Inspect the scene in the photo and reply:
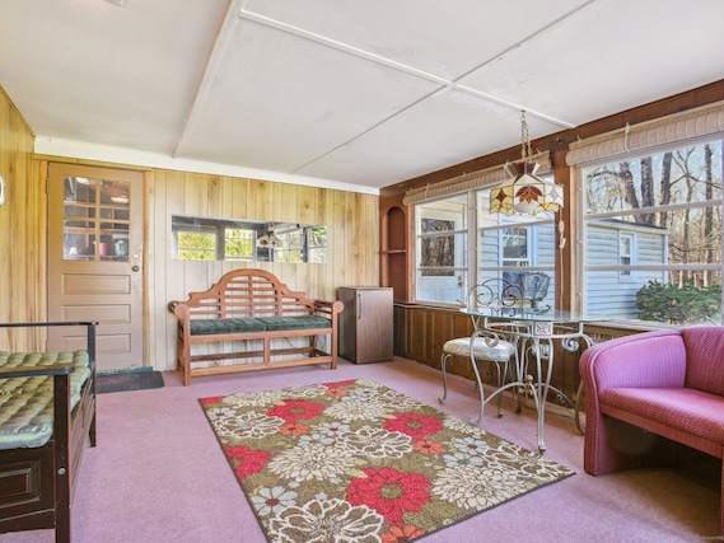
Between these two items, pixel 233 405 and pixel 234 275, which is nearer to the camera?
pixel 233 405

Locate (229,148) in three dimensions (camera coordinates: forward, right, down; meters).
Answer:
(3.79, -1.28, -1.19)

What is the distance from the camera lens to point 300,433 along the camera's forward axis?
8.28ft

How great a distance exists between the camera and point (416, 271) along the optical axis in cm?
504

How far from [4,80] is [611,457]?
4.21 metres

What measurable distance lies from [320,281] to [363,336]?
922 mm

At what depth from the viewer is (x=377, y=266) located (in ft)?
18.0

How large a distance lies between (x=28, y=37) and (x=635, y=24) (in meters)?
3.03

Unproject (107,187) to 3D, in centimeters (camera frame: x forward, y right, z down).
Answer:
(391, -255, -84)

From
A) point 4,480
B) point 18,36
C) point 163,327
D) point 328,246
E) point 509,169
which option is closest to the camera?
point 4,480

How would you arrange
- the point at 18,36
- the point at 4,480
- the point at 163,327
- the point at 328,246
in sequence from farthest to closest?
the point at 328,246 → the point at 163,327 → the point at 18,36 → the point at 4,480

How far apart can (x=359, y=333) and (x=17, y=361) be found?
10.2 feet

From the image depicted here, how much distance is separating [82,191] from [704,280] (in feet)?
16.9

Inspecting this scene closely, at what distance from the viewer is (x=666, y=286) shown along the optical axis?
278 cm

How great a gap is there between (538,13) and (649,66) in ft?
3.15

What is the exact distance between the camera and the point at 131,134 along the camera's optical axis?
11.4 feet

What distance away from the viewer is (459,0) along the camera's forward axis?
173 cm

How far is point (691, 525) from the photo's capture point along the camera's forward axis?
166cm

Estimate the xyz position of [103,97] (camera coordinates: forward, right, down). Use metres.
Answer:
(2.72, -1.80, -1.22)

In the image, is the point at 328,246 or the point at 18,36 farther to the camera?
the point at 328,246

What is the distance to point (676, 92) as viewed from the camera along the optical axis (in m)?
2.59

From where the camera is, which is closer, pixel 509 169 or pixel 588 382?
pixel 588 382

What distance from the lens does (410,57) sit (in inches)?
86.4
